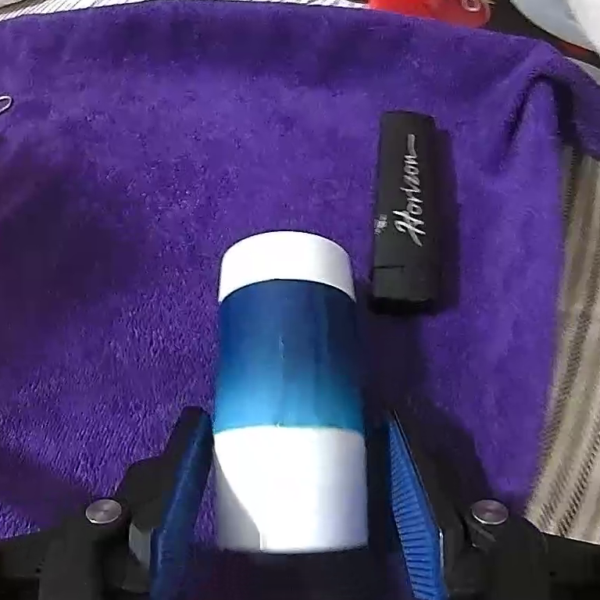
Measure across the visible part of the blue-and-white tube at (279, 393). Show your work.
Physical span ≈ 3.4 cm
Endpoints: (214, 393), (363, 393)
Span in the image = 363 - 214 = 149 px
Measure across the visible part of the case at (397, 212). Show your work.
Physical span ≈ 2.0 cm
Endpoints: (374, 211), (436, 215)
Span in the image = sqrt((436 - 374)^2 + (215 - 211)^2) = 62 px
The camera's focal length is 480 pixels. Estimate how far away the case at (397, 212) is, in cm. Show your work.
Distance = focal length * physical span / span in the image = 480 * 2.0 / 62 = 15.5 cm
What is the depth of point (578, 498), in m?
0.117
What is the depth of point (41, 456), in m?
0.133
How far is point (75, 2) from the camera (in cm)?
27.6
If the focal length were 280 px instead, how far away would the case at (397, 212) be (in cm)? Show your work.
Distance = focal length * physical span / span in the image = 280 * 2.0 / 62 = 9.0 cm
